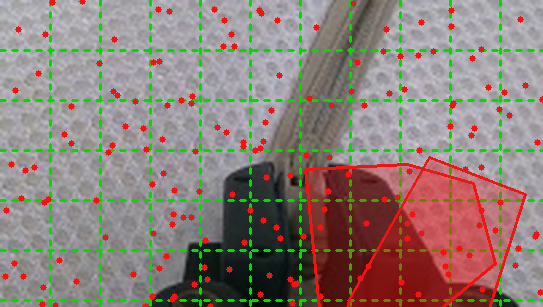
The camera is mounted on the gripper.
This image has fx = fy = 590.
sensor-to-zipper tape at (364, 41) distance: 5.1 in
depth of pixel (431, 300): 2.7 in
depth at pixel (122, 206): 4.5 in
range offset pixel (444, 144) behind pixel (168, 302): 2.2 in
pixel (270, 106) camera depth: 4.6 in
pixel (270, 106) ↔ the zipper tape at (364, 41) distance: 1.1 in
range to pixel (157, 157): 4.6 in
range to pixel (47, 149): 4.5 in
